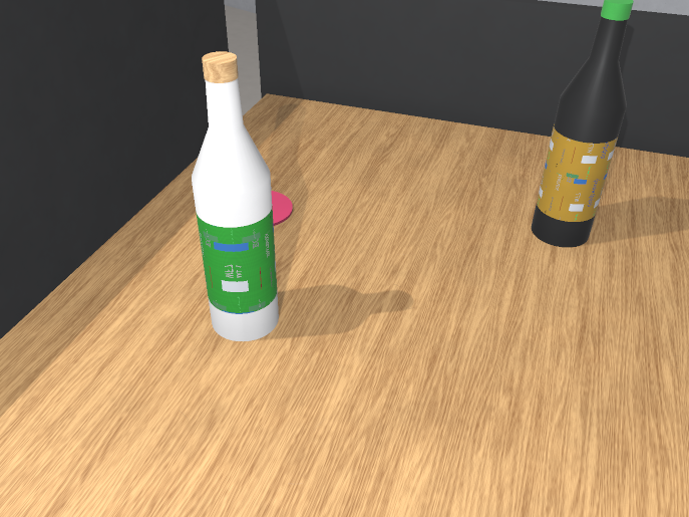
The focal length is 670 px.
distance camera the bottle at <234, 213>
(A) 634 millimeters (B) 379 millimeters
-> A
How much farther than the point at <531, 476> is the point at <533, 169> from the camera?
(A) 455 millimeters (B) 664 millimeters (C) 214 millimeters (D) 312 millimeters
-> A
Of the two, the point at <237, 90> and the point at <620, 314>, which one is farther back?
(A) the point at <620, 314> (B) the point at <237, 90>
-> A
